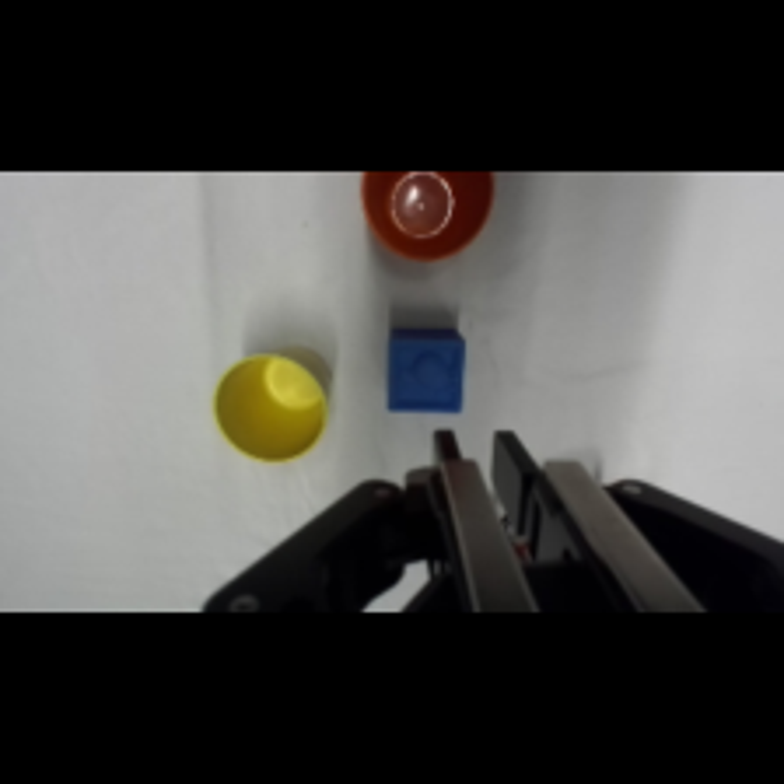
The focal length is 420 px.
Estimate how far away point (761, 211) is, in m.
0.334
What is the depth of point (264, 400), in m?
0.362
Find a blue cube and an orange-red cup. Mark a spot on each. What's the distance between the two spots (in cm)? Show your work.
Blue cube: pixel (428, 369), depth ~ 32.2 cm
Orange-red cup: pixel (425, 211), depth ~ 32.9 cm
Gap across the image ~ 12.3 cm
Depth gap = 32.9 - 32.2 = 0.7 cm
Straight-line distance = sqrt(gap across the image**2 + depth gap**2) = sqrt(12.3**2 + 0.7**2) = 12.3 cm
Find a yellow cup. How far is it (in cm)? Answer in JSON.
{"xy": [271, 407], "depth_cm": 36.5}
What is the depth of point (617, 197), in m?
0.331
